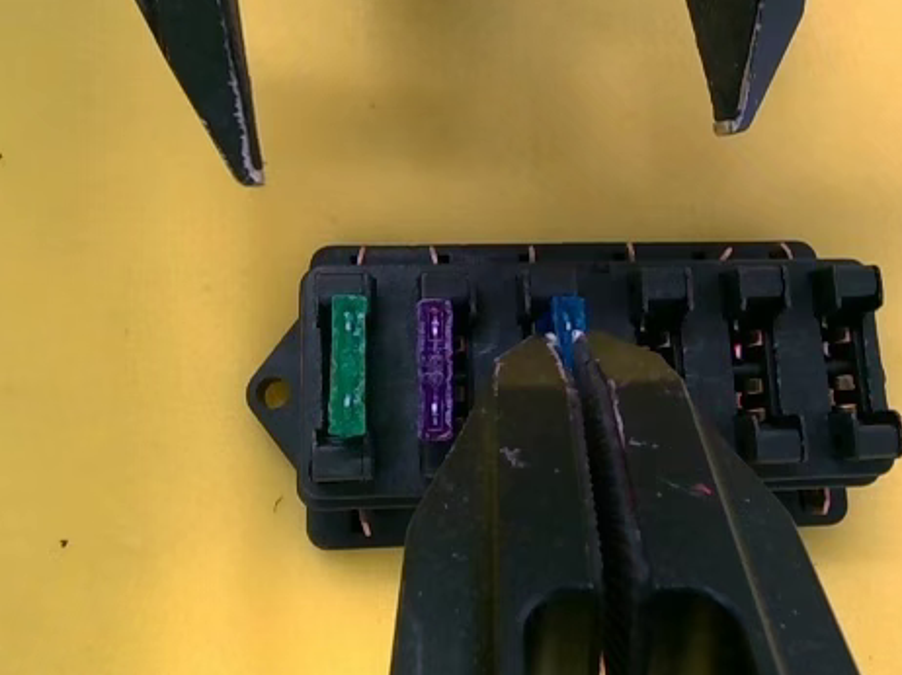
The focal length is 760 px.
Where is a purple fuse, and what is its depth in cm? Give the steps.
Pixel: (432, 311)
Endpoints: (435, 299), (435, 439)
Size in the image = 439 − 299 = 140 px
Physical size ≈ 2.2 cm
Depth = focal length × physical size ÷ size in the image = 760 × 2.2 ÷ 140 = 11.9 cm
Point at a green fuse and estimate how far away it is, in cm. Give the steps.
Pixel: (346, 404)
Endpoints: (347, 438), (349, 295)
Size in the image = √((349 − 347)² + (438 − 295)²) = 143 px
Physical size ≈ 2.3 cm
Depth = focal length × physical size ÷ size in the image = 760 × 2.3 ÷ 143 = 12.2 cm
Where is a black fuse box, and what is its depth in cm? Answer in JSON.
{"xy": [766, 330], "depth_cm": 12.8}
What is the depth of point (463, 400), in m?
0.124
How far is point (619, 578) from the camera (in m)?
0.062
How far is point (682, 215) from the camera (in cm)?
15.4
